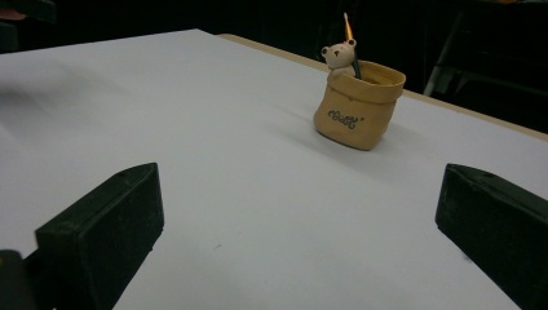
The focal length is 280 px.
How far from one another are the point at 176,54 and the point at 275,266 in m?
0.466

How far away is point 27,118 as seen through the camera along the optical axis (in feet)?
1.032

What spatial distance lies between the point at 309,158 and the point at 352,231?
96mm

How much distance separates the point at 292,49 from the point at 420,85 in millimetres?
890

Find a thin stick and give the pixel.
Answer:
(349, 34)

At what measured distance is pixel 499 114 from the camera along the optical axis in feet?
3.096

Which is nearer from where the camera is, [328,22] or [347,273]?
[347,273]

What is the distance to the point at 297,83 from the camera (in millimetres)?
458

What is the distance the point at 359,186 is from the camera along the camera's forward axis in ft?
0.859

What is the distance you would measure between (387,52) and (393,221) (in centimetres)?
196.7

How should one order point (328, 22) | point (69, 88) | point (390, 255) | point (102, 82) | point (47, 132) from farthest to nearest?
point (328, 22), point (102, 82), point (69, 88), point (47, 132), point (390, 255)

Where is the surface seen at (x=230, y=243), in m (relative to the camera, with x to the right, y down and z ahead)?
(-0.031, 0.064, 0.202)

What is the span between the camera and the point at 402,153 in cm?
31.2

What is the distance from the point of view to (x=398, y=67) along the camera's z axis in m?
1.916

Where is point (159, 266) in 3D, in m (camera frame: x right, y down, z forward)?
(-0.074, 0.073, 0.183)

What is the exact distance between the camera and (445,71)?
1444 millimetres

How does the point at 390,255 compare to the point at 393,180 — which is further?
the point at 393,180

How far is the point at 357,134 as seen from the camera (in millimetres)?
298
